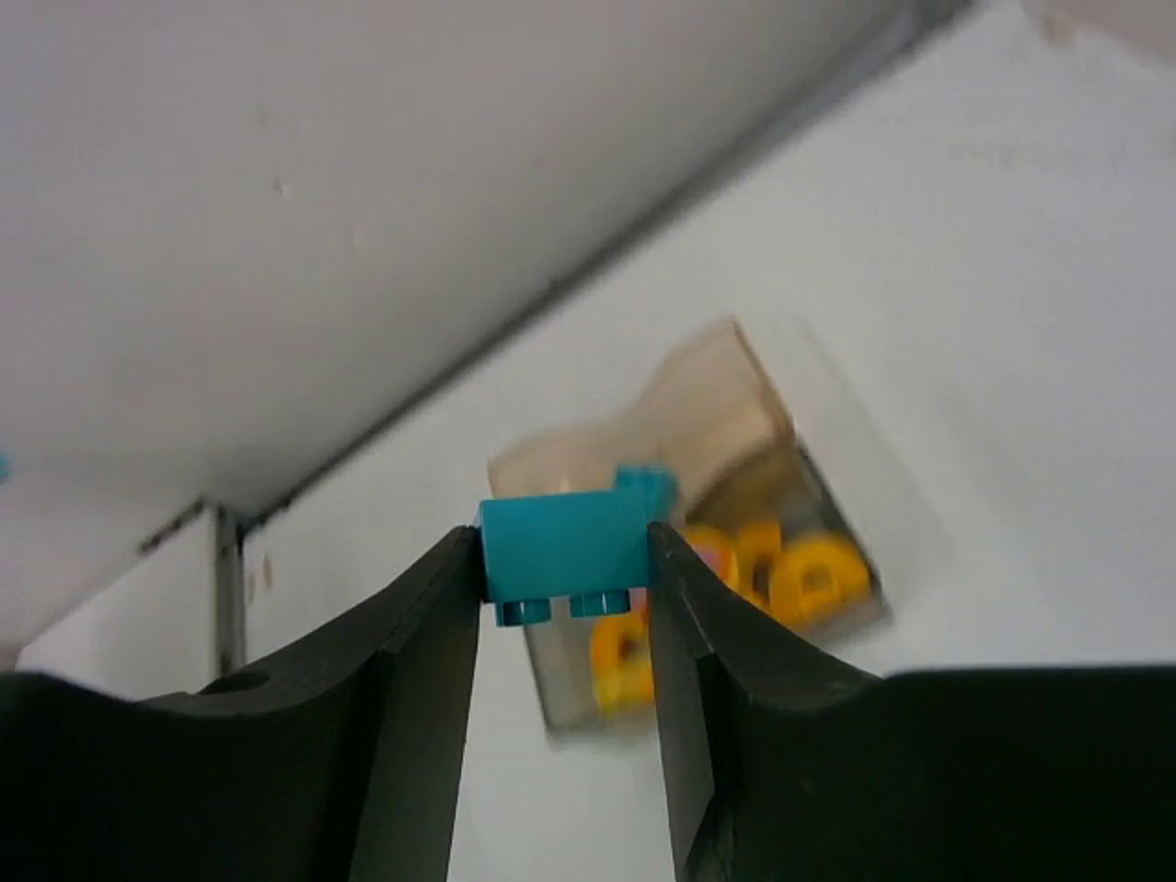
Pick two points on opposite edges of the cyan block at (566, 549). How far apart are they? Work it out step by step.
Physical size ≈ 2.0 cm
Edge pixels: (561, 495), (571, 603)
Size in pixels = √((571 - 561)² + (603 - 495)²) = 108 px
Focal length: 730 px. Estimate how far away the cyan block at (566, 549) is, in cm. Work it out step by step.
Depth = focal length · physical size / size in pixels = 730 · 2.0 / 108 = 13.5 cm
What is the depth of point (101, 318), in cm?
51.6
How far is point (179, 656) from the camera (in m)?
0.582
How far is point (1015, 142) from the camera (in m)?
0.417
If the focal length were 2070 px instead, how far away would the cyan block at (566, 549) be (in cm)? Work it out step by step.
Depth = focal length · physical size / size in pixels = 2070 · 2.0 / 108 = 38.3 cm
